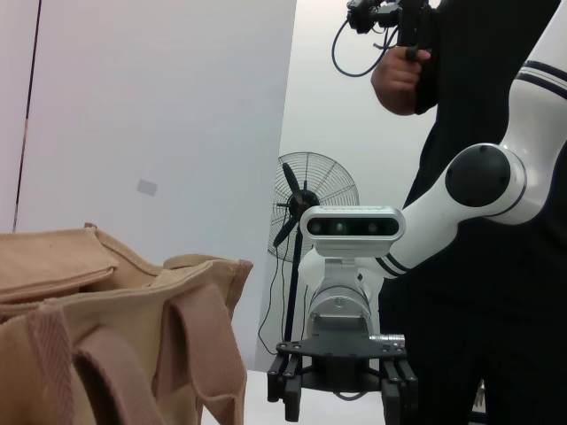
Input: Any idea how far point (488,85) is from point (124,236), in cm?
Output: 59.4cm
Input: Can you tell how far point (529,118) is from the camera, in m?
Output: 0.557m
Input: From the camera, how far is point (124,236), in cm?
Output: 87.6cm
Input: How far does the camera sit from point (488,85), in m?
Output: 0.755m
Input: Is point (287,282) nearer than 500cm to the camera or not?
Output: yes
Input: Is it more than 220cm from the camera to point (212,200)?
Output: no
